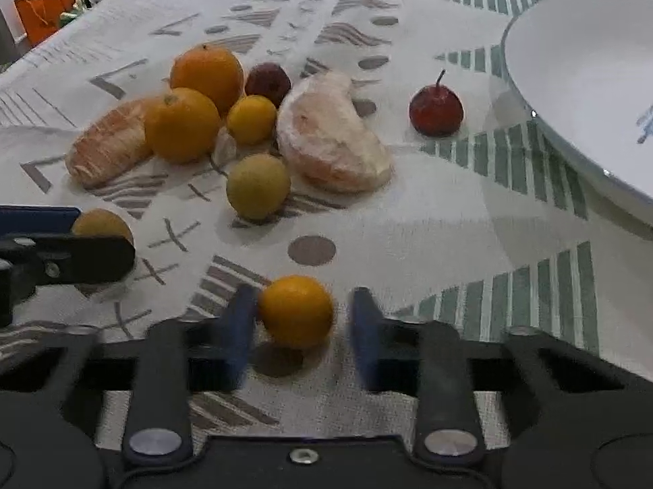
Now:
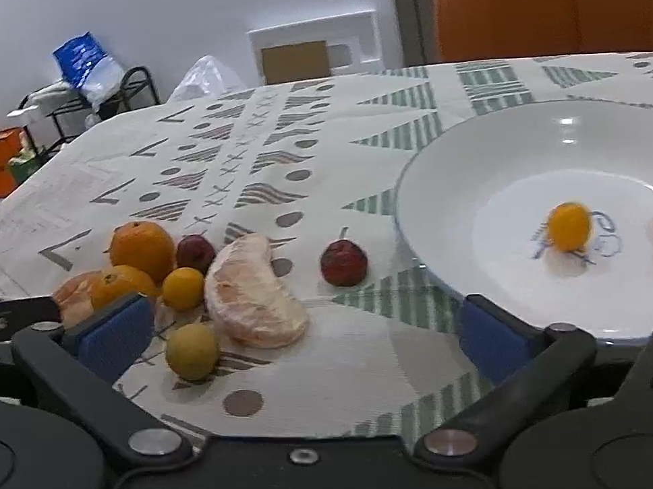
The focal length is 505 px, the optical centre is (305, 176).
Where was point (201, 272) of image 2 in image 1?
[273, 103]
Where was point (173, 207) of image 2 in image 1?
[242, 40]
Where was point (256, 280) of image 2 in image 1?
[337, 115]
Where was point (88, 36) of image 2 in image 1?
out of view
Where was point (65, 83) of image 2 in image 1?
out of view
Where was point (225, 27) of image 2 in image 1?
out of view
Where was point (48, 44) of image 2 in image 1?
out of view
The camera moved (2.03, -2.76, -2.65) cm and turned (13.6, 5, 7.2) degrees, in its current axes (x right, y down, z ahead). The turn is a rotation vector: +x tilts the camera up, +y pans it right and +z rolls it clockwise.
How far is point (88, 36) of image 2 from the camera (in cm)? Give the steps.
Match in image 1: out of view, so can't triangulate
Depth ≈ 189.0 cm
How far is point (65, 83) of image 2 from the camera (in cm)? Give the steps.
Match in image 1: out of view, so can't triangulate
Depth ≈ 189.9 cm
